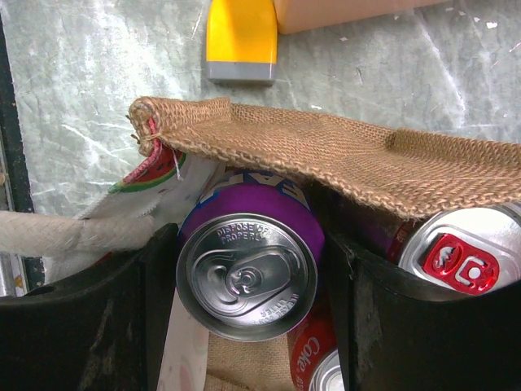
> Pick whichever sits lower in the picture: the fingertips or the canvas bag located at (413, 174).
The fingertips.
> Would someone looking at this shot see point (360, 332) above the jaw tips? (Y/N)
N.
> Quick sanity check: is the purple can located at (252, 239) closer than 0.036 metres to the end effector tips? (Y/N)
N.
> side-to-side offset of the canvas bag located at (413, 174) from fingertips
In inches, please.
right 2.1
